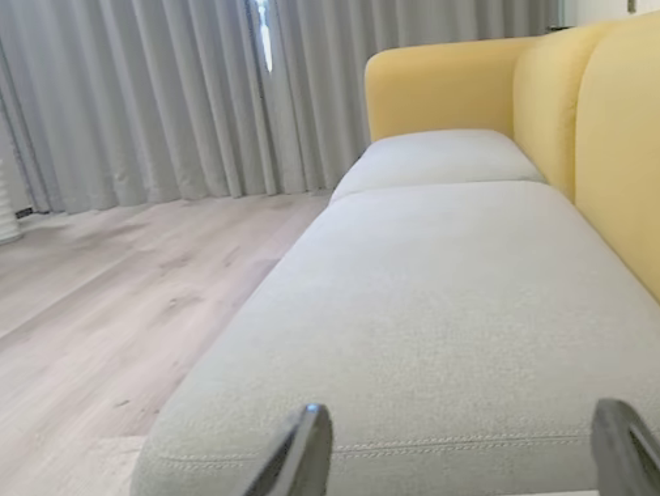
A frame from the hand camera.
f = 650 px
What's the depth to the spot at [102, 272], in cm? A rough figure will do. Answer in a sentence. In camera coordinates, the spot at [102, 272] has a depth of 257cm.
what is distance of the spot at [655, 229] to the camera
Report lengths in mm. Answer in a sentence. The range from the camera to the spot at [655, 229] is 819mm.
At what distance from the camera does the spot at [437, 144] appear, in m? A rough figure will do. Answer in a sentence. Measured from the camera, the spot at [437, 144] is 2.13m away.
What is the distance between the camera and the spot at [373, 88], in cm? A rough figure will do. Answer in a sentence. The spot at [373, 88] has a depth from the camera of 276cm.
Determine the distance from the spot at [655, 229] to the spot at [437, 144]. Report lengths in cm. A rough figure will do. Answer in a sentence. The Euclidean distance from the spot at [655, 229] to the spot at [437, 144] measures 135cm.
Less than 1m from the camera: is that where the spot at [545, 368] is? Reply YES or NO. YES
